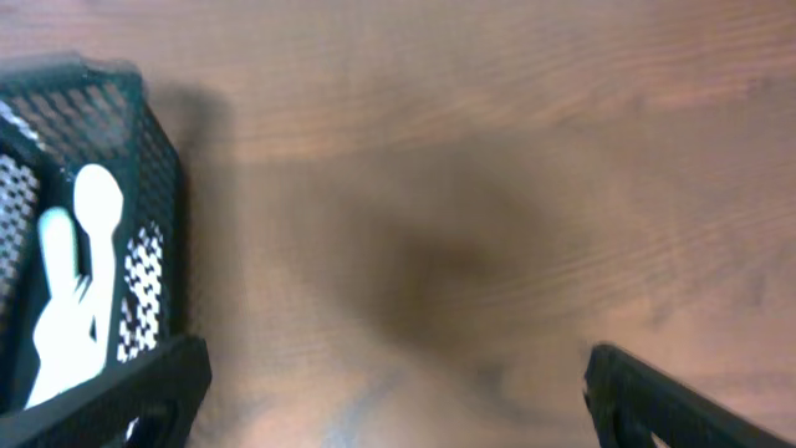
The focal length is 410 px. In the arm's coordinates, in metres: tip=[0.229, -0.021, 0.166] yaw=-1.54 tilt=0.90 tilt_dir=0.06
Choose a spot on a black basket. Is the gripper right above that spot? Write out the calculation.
Black basket: at (78, 120)
Spot straight below the gripper: (406, 407)
Gap right in the picture ≈ -0.236 m
Gap up in the picture ≈ 0.184 m
Picture right, in the arm's axes = (cos(yaw), sin(yaw)) = (cos(-1.54), sin(-1.54)) = (0.031, -1.000)
Picture up, in the arm's axes = (-sin(yaw), cos(yaw)) = (1.000, 0.031)
Move = gap right × picture right + gap up × picture up = -0.236 × (0.031, -1.000) + 0.184 × (1.000, 0.031) = (0.177, 0.242) m
New position = tip + move = (0.229, -0.021) + (0.177, 0.242) = (0.406, 0.221) m
Length of the move = √(0.177² + 0.242²) = 0.300 m
Lined up (within 0.02 m)? 0.300 ≥ 0.02, so no
